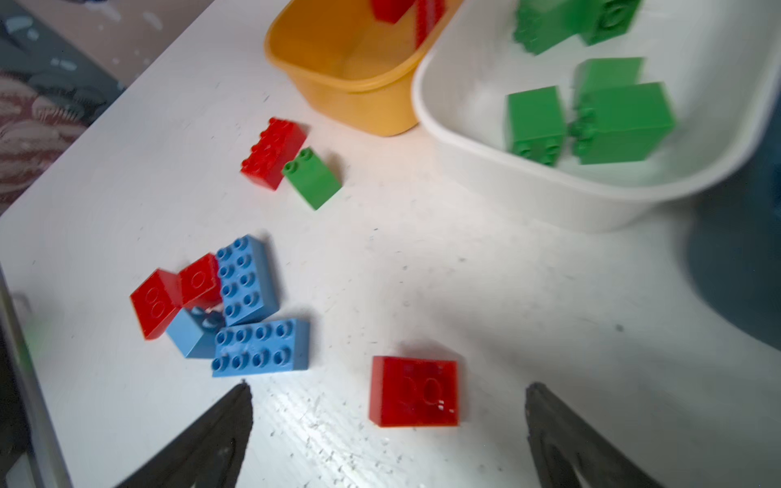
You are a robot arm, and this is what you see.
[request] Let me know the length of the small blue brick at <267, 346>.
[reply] 6.8cm
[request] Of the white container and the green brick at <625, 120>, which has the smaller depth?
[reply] the green brick
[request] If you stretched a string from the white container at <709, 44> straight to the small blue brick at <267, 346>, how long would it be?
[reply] 37.2cm
